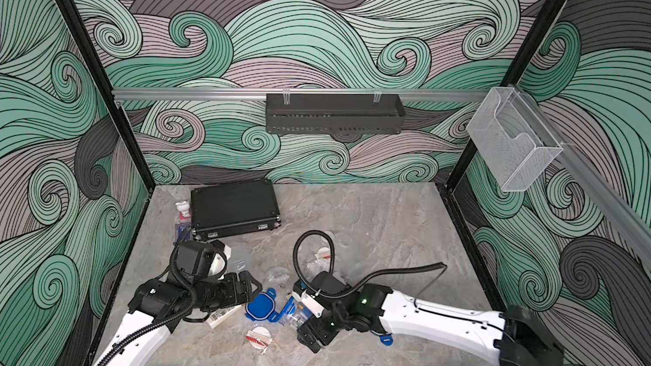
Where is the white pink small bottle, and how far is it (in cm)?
(185, 217), 110.8 cm
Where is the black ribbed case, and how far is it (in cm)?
(240, 207), 108.0 cm
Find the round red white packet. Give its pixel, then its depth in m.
(259, 337), 0.860 m
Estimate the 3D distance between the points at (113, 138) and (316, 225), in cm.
73.3
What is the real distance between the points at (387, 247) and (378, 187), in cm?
28.3
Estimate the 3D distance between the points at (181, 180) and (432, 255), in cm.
96.5
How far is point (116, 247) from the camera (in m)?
1.04
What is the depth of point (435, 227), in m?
1.11
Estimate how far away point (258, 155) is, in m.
1.17
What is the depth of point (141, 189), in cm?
121.6
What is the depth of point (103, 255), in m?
0.97
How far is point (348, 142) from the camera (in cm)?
114.1
